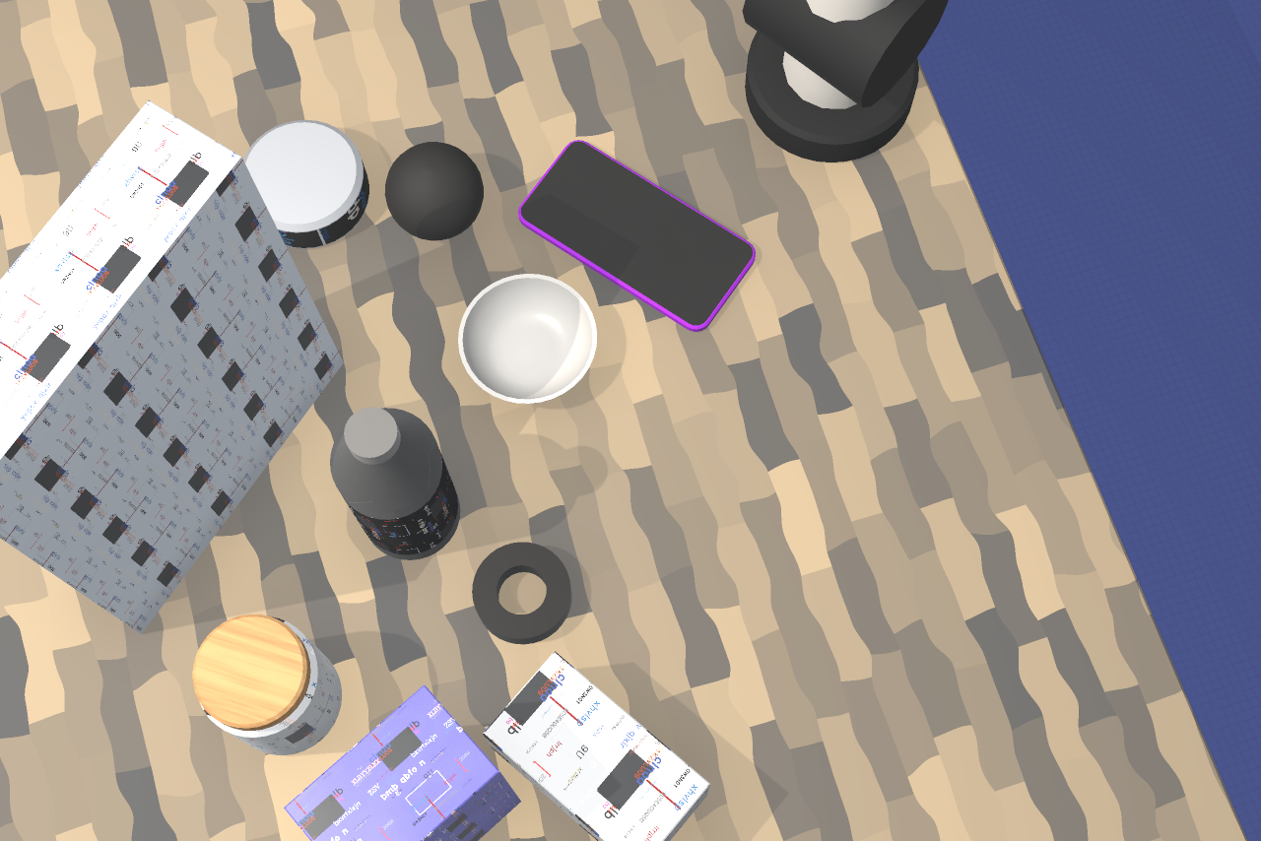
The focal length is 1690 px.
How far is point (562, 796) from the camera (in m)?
0.987
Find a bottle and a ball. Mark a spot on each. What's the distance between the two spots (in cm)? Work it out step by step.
Bottle: at (395, 483), depth ≈ 97.7 cm
Ball: at (433, 191), depth ≈ 111.7 cm
Offset across the image ≈ 18.7 cm
Depth offset = 111.7 − 97.7 = 14.0 cm
Total distance = √(offset across the image² + depth offset²) = √(18.7² + 14.0²) = 23.4 cm
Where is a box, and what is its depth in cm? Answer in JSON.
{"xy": [407, 783], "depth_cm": 90.0}
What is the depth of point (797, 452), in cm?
112.4
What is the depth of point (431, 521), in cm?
104.3
